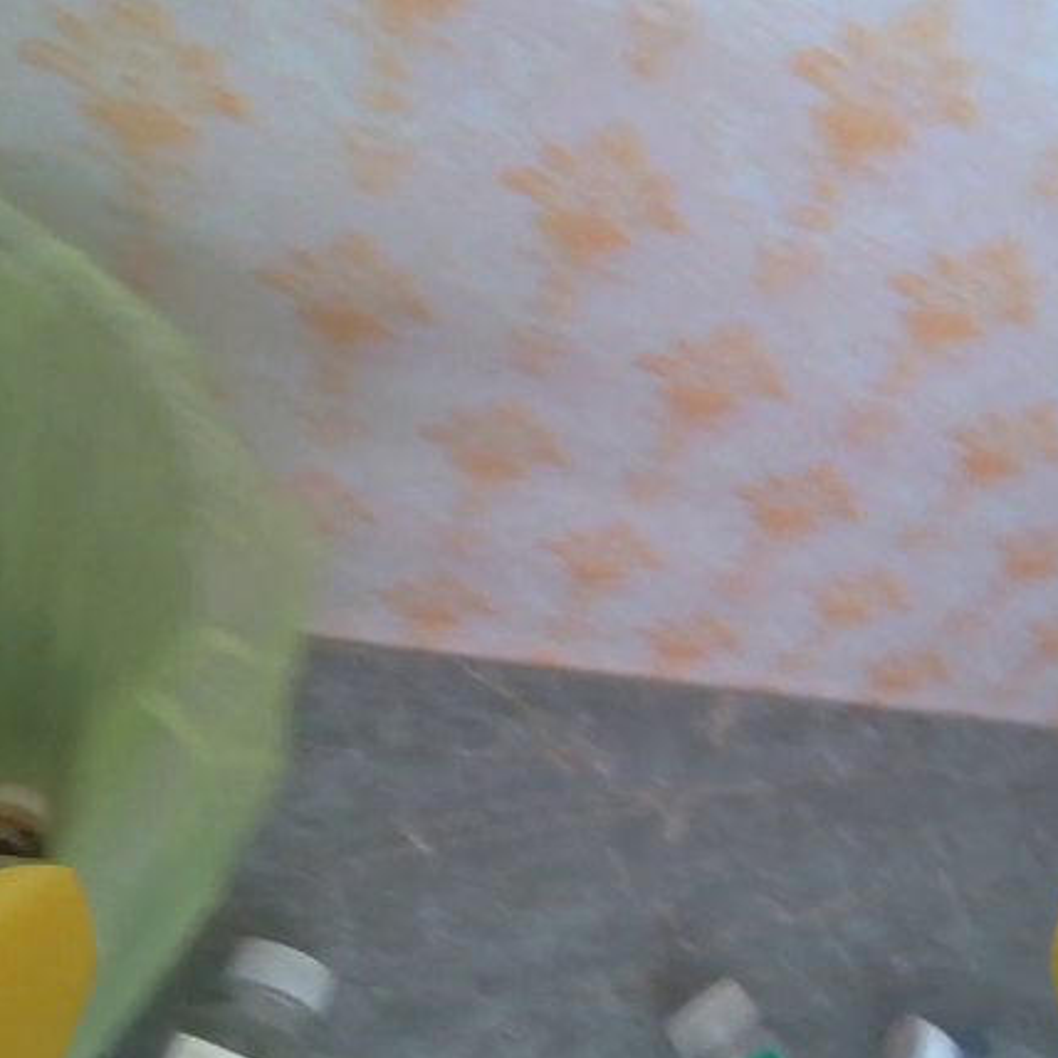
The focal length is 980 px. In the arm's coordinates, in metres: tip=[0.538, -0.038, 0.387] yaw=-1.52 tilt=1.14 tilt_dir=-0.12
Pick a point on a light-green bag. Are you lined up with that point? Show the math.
Light-green bag: pixel (3, 577)
Where the gripper would land, going straight down: below the picture
Gap right in the picture ≈ -0.119 m
Gap up in the picture ≈ 0.153 m
Picture right, in the arm's axes = (cos(yaw), sin(yaw)) = (cos(-1.52), sin(-1.52)) = (0.051, -0.999)
Picture up, in the arm's axes = (-sin(yaw), cos(yaw)) = (0.999, 0.051)
Move = gap right · picture right + gap up · picture up = -0.119 · (0.051, -0.999) + 0.153 · (0.999, 0.051) = (0.147, 0.127) m
New position = tip + move = (0.538, -0.038) + (0.147, 0.127) = (0.685, 0.089) m
Length of the move = √(0.147² + 0.127²) = 0.194 m
Lined up (within 0.02 m)? 0.194 ≥ 0.02, so no
